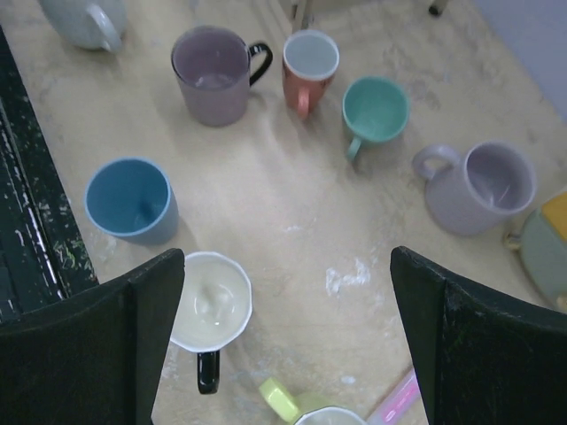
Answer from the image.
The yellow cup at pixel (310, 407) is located 8.0 inches from the end effector's fingertips.
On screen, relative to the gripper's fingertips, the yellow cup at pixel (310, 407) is lower.
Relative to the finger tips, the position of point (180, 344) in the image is lower.
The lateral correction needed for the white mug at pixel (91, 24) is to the left.
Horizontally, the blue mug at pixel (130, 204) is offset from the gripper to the left.
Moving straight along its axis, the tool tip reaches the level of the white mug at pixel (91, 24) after 14.6 inches.
